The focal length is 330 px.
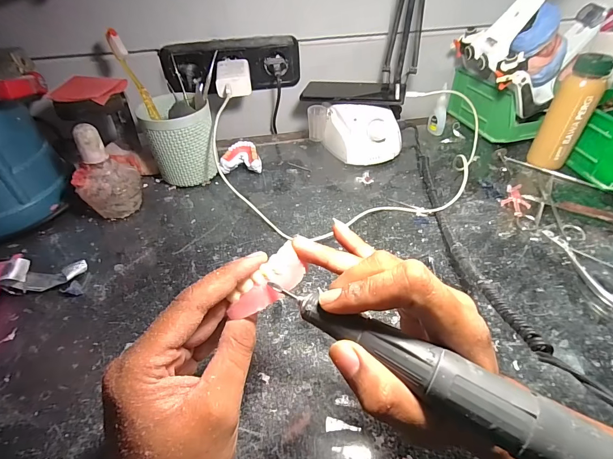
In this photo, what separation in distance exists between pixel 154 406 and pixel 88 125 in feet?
1.18

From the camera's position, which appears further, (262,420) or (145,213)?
(145,213)

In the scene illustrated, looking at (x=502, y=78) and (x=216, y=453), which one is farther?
(x=502, y=78)

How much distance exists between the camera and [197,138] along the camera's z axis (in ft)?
1.50

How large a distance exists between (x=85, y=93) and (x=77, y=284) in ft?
0.73

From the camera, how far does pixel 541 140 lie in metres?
0.50

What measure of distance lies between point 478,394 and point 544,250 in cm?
32.4

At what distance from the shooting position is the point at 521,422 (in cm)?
13.4

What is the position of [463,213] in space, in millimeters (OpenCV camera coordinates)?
(206, -21, 440)

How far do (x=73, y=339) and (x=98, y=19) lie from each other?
465 millimetres

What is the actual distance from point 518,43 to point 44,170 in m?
0.68

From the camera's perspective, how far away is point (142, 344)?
164 mm

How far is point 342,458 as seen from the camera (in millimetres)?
244

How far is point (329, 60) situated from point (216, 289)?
1.724 feet

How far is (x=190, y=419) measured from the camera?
162 millimetres

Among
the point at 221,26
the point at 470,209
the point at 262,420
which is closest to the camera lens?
the point at 262,420

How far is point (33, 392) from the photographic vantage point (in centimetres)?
28.5

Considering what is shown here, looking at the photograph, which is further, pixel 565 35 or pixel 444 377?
pixel 565 35

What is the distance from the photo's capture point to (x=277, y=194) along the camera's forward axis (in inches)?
19.13

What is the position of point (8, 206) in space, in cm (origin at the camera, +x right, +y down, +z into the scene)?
(-36.7, -2.9, 41.3)

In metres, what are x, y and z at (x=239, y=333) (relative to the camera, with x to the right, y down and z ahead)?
(-0.038, 0.059, 0.189)

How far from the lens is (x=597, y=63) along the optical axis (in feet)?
1.39

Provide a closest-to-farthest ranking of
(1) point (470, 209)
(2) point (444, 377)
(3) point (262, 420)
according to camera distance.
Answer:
(2) point (444, 377) < (3) point (262, 420) < (1) point (470, 209)
